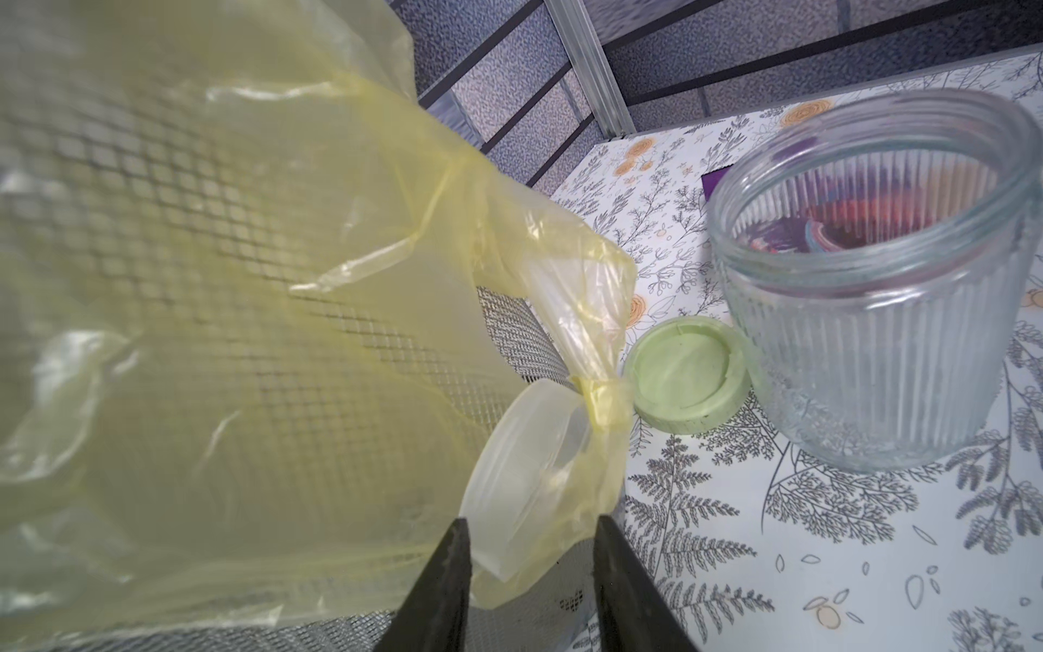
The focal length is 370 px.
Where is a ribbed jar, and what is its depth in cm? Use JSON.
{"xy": [869, 315], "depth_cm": 10.6}
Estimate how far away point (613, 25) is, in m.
0.539
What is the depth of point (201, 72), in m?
0.065
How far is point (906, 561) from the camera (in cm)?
14.8
